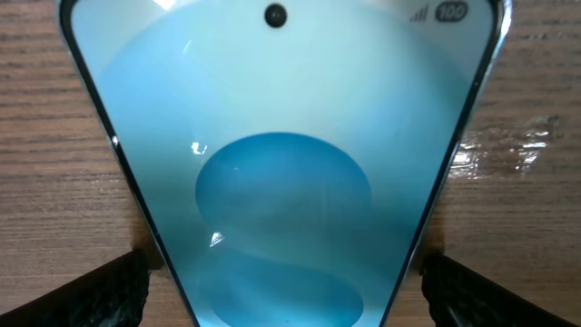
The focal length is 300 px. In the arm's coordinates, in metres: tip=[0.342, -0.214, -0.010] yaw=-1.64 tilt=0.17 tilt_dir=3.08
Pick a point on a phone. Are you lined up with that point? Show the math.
Phone: pixel (283, 107)
Where the gripper would land: (288, 268)
Error right in the picture ~ -0.001 m
Error up in the picture ~ 0.058 m
Picture right, in the arm's axes = (cos(yaw), sin(yaw)) = (cos(-1.64), sin(-1.64)) = (-0.069, -0.998)
Picture up, in the arm's axes = (-sin(yaw), cos(yaw)) = (0.998, -0.069)
Move = error right * picture right + error up * picture up = -0.001 * (-0.069, -0.998) + 0.058 * (0.998, -0.069) = (0.058, -0.003) m
Target = tip + move = (0.342, -0.214) + (0.058, -0.003) = (0.400, -0.217) m
Distance to move = sqrt(0.058**2 + (-0.003)**2) = 0.058 m
Lined up (within 0.02 m)? 0.058 >= 0.02, so no
